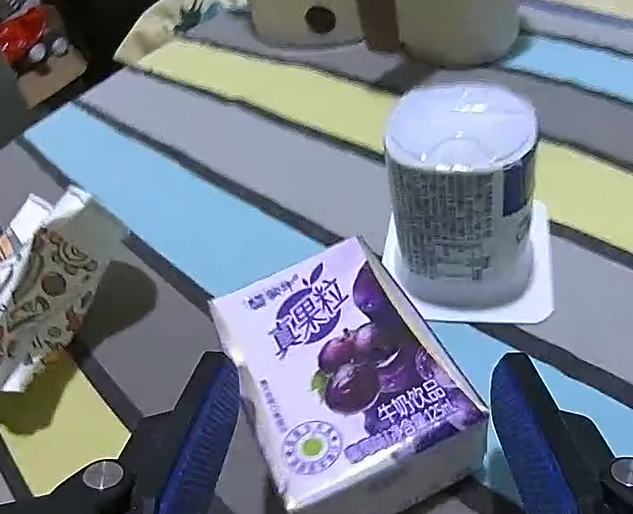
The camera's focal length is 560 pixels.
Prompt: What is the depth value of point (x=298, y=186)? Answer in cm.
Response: About 25.5cm

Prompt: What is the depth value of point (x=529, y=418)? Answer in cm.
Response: About 9.3cm

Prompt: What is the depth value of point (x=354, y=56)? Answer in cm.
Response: About 33.5cm

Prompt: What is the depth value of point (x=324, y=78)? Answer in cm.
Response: About 32.3cm

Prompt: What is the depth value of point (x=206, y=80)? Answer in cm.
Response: About 35.4cm

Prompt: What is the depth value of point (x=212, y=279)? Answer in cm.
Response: About 22.5cm

